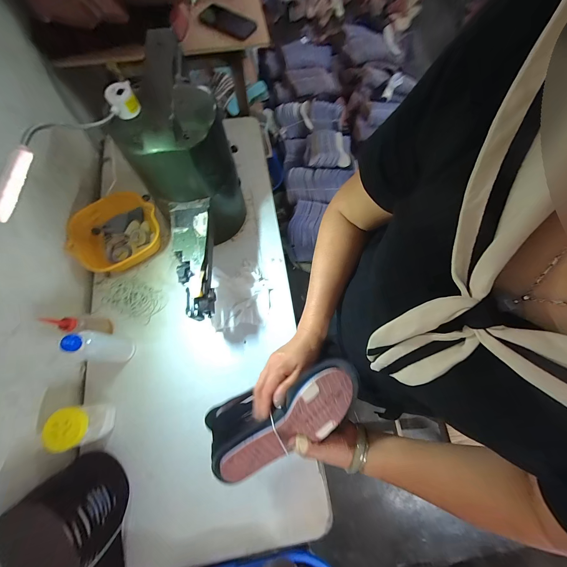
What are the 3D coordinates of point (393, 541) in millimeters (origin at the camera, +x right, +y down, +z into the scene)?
(498, 1167, 1105)

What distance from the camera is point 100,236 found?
692mm

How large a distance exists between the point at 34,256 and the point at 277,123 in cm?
141.2

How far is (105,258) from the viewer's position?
65.7 cm

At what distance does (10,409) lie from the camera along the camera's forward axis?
0.438m

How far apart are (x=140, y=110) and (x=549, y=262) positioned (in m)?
0.565

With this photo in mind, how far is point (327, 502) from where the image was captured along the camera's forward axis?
1.719ft

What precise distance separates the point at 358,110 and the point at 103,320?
1.720 meters

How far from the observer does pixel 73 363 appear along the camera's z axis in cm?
52.3

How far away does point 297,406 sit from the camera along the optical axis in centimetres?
34.0

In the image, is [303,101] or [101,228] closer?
[101,228]

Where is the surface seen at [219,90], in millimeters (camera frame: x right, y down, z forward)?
(-283, -854, 1080)

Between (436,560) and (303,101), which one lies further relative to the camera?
(303,101)

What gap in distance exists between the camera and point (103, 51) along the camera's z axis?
0.673 meters

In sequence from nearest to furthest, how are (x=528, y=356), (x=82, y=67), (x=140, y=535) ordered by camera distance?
1. (x=528, y=356)
2. (x=140, y=535)
3. (x=82, y=67)

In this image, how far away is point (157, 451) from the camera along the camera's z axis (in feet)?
1.750

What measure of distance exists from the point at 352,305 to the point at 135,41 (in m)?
0.887

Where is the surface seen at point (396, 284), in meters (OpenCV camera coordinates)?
(0.171, 0.001, 0.368)

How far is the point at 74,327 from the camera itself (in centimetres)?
53.1

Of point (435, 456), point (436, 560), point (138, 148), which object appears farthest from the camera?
point (436, 560)

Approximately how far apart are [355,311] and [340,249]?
10.1 centimetres

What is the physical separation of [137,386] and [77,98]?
0.883 m

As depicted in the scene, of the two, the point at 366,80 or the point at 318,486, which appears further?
the point at 366,80
